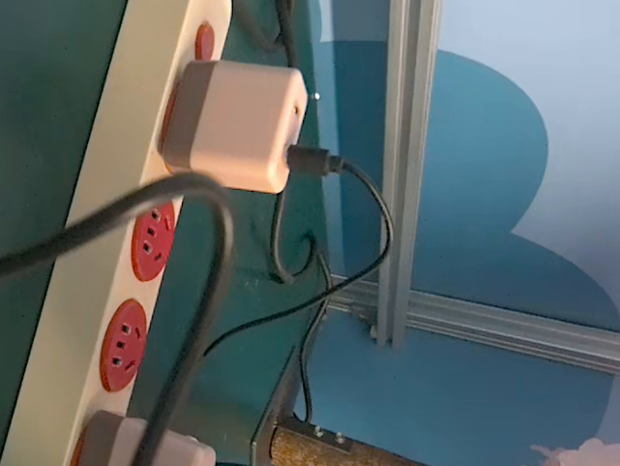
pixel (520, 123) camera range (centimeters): 65.2
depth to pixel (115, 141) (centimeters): 24.6
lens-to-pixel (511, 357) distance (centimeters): 91.4
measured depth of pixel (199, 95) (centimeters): 24.9
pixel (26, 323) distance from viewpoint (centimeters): 22.8
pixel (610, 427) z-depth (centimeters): 88.1
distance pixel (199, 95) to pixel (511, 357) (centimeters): 73.8
